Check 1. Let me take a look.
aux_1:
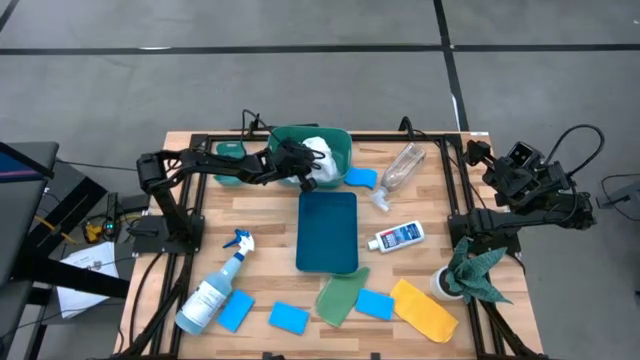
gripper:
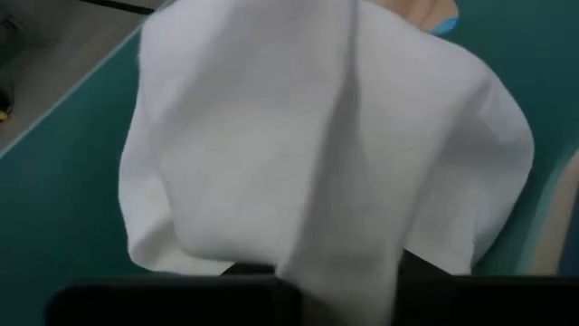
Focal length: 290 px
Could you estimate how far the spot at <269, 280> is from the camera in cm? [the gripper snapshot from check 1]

3.4 centimeters.

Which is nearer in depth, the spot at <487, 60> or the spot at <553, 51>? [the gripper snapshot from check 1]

The spot at <553, 51>.

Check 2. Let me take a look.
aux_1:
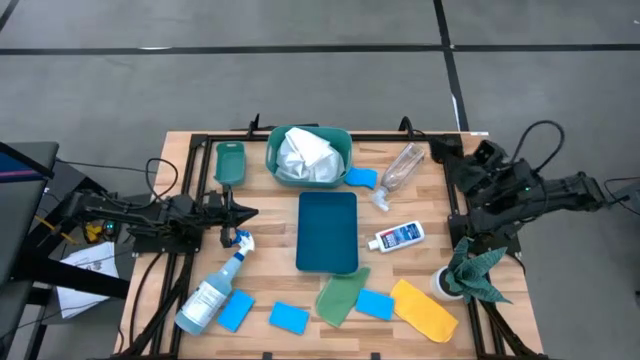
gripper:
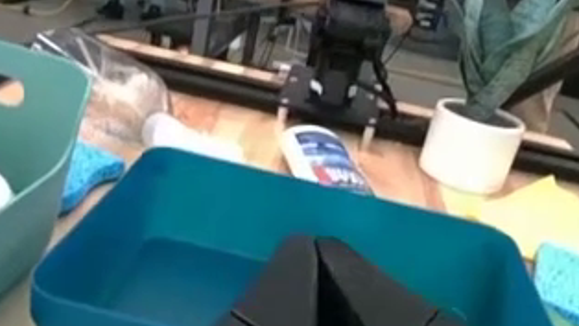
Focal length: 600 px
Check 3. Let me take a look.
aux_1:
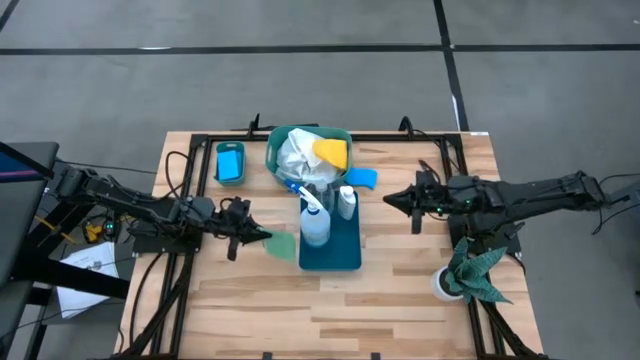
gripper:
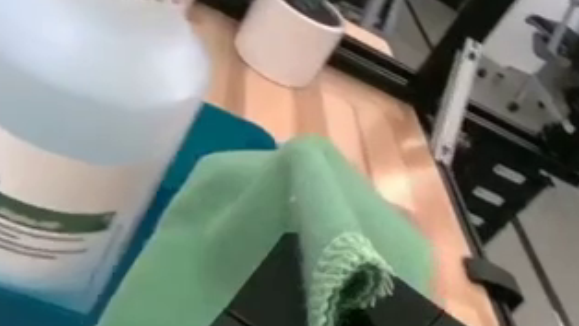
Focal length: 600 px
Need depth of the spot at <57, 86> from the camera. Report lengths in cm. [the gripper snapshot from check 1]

194.6 centimeters.

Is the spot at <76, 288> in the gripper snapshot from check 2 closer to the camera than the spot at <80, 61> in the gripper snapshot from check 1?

Yes.

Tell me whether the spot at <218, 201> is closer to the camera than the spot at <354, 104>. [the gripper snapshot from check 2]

Yes.

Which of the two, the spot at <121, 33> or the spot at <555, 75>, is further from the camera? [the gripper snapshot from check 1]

The spot at <121, 33>.

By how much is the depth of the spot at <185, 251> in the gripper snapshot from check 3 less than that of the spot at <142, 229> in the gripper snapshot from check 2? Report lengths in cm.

28.1 centimeters.

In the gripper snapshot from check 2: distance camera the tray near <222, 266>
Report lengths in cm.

41.9 centimeters.

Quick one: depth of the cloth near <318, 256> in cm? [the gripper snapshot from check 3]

8.6 centimeters.

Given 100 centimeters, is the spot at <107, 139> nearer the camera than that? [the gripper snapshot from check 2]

Yes.

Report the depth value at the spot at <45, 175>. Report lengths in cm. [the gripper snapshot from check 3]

18.6 centimeters.

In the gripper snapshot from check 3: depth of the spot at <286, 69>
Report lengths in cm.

60.9 centimeters.

